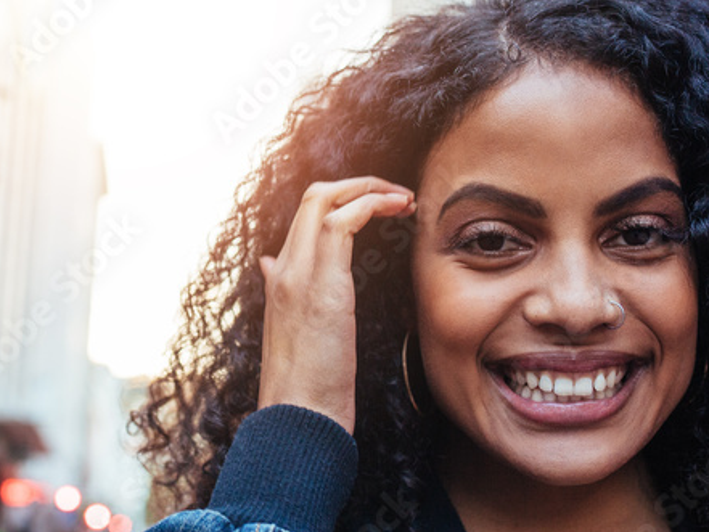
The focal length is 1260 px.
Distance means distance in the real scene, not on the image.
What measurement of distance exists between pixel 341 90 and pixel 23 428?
42.7 m

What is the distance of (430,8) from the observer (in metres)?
2.02

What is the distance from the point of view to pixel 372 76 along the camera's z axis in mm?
1750

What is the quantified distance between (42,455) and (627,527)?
2186 inches

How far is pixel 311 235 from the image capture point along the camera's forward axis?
1.54 m

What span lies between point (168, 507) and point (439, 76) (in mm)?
791

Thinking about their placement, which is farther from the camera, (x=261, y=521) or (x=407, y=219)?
(x=407, y=219)

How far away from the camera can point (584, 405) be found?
1514 mm

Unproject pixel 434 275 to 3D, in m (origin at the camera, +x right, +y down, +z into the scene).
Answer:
(0.10, 0.01, 1.56)

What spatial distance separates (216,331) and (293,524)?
0.65 metres

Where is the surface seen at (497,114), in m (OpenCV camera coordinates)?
(0.17, -0.18, 1.56)

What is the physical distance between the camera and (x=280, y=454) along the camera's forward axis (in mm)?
1362

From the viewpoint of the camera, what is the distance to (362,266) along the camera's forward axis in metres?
1.74

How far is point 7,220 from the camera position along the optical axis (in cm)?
4178

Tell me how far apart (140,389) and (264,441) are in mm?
922

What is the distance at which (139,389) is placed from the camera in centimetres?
229

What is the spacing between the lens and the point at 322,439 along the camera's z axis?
54.2 inches

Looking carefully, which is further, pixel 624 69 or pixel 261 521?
pixel 624 69

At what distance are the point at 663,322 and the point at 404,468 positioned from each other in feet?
1.21

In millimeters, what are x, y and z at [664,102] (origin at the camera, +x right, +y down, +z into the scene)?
(384, -205, 1642)

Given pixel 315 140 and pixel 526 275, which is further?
pixel 315 140
